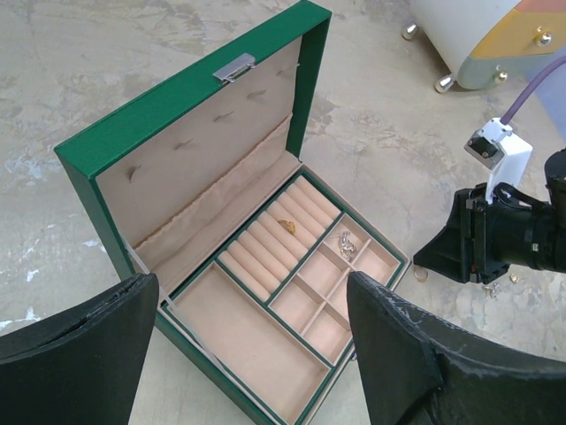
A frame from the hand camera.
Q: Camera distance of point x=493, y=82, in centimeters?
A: 67.0 centimeters
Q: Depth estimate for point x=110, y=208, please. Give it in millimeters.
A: 231 millimeters
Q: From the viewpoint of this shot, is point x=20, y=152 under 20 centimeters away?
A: no
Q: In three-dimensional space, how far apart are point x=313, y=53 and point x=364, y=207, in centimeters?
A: 24.0 centimeters
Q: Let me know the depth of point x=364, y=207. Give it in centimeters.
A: 51.2 centimeters
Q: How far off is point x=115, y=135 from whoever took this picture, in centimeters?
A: 19.6 centimeters
